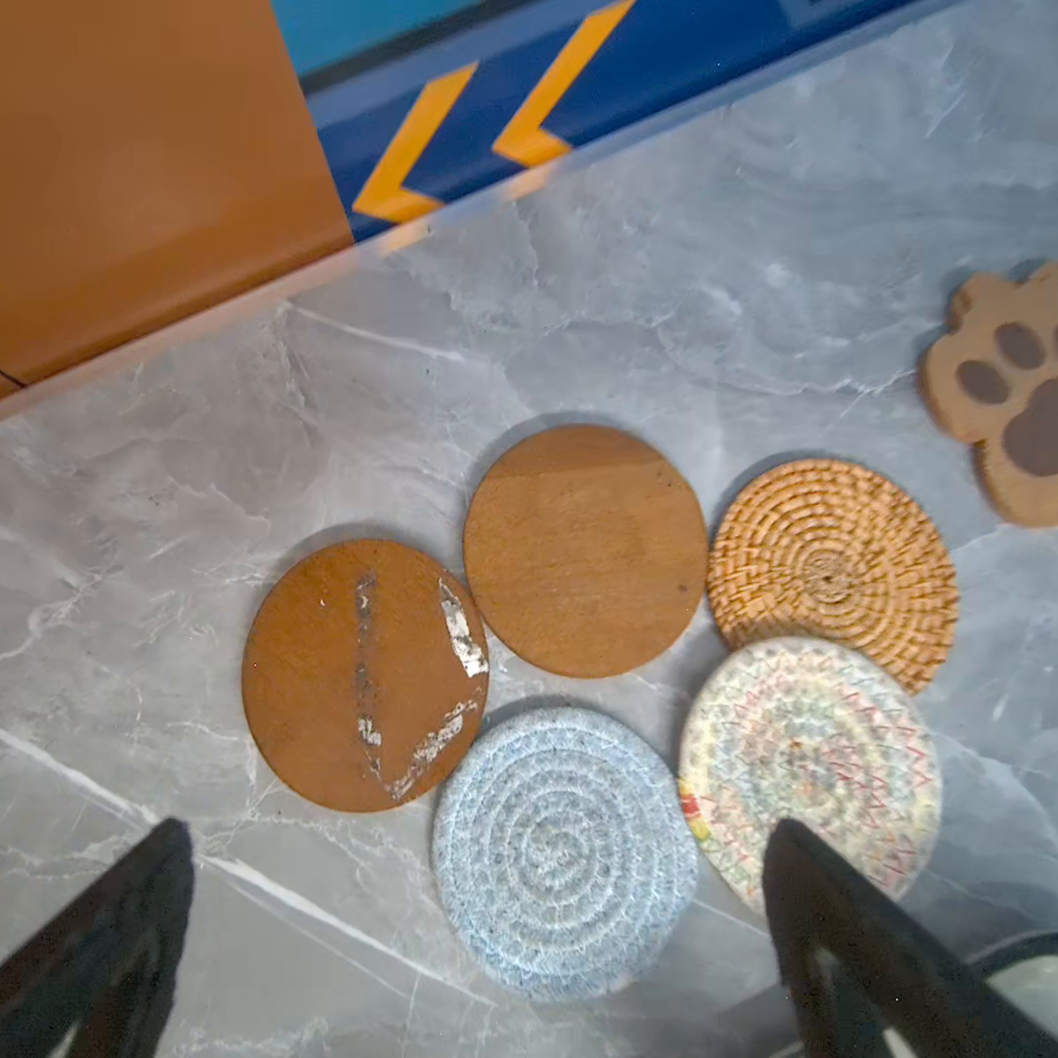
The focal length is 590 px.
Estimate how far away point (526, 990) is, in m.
0.240
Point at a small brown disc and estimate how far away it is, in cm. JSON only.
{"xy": [832, 563], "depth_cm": 26.7}
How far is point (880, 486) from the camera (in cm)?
27.3
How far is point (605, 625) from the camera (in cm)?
26.1
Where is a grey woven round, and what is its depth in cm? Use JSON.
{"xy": [562, 846], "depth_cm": 25.0}
